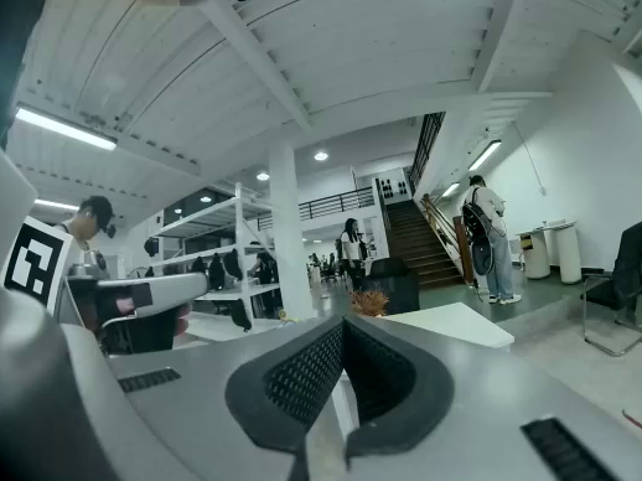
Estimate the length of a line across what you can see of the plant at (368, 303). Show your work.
Real size: about 20.0 cm
Edges: (351, 303), (387, 303)
Size in pixels = 387 - 351 = 36 px
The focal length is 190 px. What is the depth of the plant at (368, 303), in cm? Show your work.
Distance = focal length * real size / size in pixels = 190 * 20.0 / 36 = 105.6 cm
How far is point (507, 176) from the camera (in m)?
2.96
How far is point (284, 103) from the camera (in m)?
1.52
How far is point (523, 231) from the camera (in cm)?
274.1
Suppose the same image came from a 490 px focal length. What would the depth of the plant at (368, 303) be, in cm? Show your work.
Distance = focal length * real size / size in pixels = 490 * 20.0 / 36 = 272.2 cm
